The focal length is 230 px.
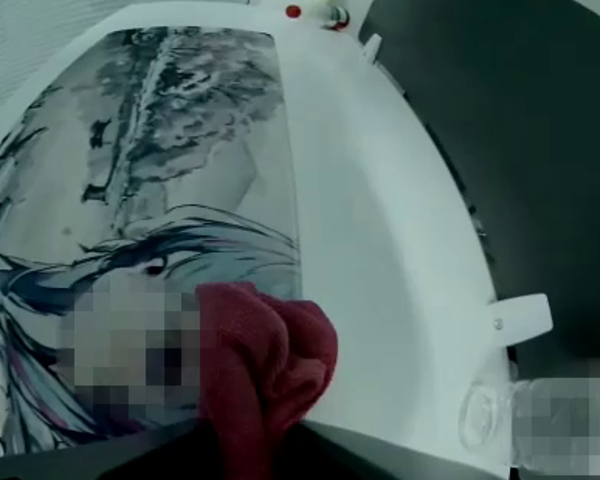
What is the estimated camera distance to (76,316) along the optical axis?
0.09 metres

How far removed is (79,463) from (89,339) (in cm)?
8.3

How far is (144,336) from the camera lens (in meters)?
0.10

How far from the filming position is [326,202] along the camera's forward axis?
0.19 meters

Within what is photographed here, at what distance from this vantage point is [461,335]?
17.3 cm

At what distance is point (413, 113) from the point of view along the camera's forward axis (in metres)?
0.36

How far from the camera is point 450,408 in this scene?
0.14m

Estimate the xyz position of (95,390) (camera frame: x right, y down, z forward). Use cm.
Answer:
(-10.5, 7.4, 7.5)

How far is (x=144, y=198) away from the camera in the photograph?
0.464 ft

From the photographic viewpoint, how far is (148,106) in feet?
0.64

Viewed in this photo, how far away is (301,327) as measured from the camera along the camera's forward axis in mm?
102

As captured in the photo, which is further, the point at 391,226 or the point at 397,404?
the point at 391,226

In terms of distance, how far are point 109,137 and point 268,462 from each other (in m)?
0.26

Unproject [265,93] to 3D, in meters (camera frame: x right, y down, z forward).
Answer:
(-0.032, -0.166, 0.253)

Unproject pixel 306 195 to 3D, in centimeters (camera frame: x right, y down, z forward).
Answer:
(0.5, -3.4, 18.6)

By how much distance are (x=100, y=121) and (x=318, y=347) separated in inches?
10.36

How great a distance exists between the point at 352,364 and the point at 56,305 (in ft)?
0.61

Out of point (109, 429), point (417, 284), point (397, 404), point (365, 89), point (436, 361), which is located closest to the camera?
point (109, 429)

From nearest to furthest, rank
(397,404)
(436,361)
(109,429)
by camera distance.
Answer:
(109,429)
(397,404)
(436,361)

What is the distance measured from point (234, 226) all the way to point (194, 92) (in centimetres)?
17.8

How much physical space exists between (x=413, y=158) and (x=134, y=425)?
35.0cm

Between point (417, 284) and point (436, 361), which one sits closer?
point (436, 361)

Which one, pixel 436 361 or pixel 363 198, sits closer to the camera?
pixel 436 361
